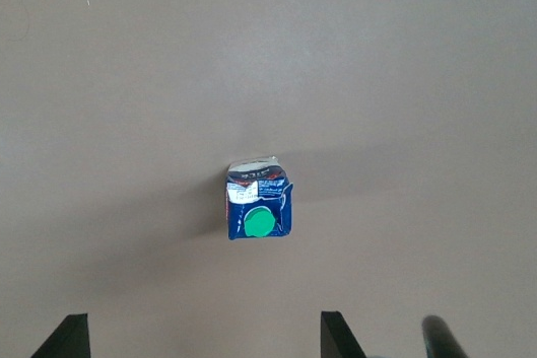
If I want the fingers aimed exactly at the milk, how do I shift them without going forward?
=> 4.2 cm right, then 0.3 cm up
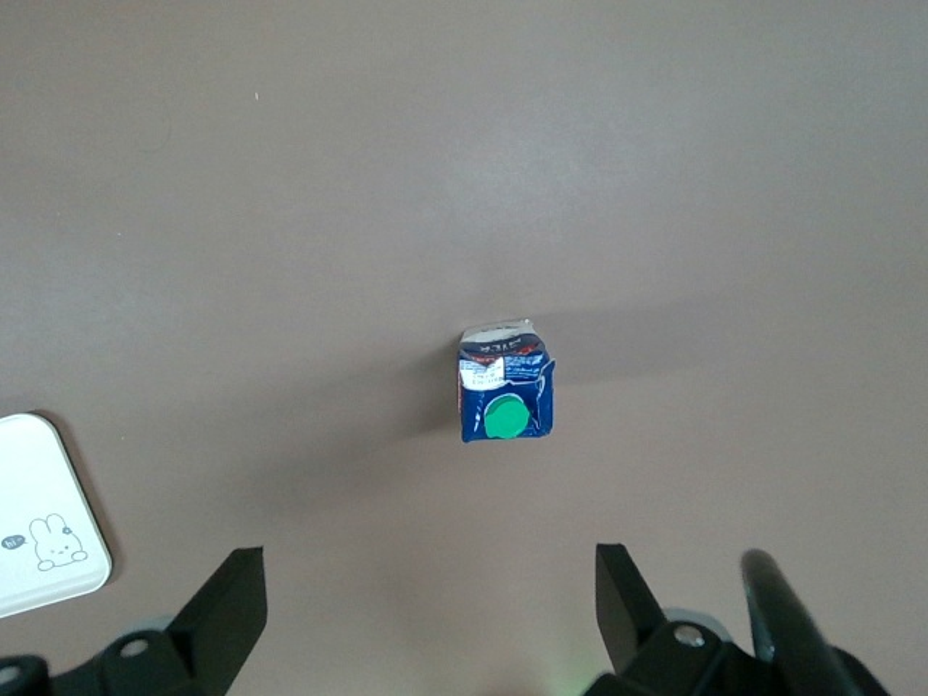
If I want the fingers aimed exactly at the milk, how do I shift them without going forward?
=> 4.0 cm right, then 0.5 cm up
